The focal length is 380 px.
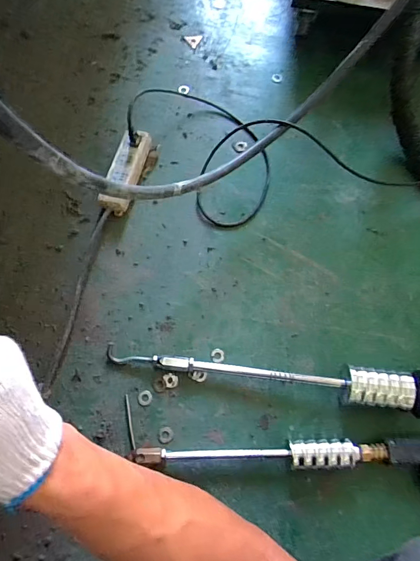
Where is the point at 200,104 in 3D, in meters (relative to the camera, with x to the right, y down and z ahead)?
(-0.022, -0.393, 0.849)

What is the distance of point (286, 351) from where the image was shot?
0.682 meters

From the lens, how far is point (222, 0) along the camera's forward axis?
3.059 feet

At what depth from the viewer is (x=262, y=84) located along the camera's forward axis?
33.57 inches

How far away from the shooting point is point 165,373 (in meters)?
0.660

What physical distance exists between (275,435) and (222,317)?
0.218 meters

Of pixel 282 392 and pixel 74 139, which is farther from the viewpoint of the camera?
pixel 74 139

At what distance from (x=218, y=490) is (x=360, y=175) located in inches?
24.66

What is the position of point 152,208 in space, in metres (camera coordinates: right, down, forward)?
(-0.115, -0.143, 0.761)

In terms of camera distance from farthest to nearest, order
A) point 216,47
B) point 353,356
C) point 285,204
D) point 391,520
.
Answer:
point 216,47 → point 285,204 → point 353,356 → point 391,520

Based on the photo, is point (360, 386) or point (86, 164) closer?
point (360, 386)

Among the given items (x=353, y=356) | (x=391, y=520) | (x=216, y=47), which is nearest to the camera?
(x=391, y=520)

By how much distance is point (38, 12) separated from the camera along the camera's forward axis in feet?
2.939

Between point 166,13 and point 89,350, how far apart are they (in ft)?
2.668

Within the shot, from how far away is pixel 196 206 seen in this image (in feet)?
2.530

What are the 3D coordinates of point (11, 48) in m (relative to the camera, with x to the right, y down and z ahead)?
(-0.450, -0.526, 0.863)

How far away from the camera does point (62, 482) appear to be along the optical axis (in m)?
0.243

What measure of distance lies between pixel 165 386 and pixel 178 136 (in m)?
0.515

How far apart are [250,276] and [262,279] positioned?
2.3cm

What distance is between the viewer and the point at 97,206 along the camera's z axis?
0.751 meters

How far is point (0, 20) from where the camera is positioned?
0.874 m

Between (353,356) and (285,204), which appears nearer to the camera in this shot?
(353,356)

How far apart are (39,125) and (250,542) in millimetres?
858
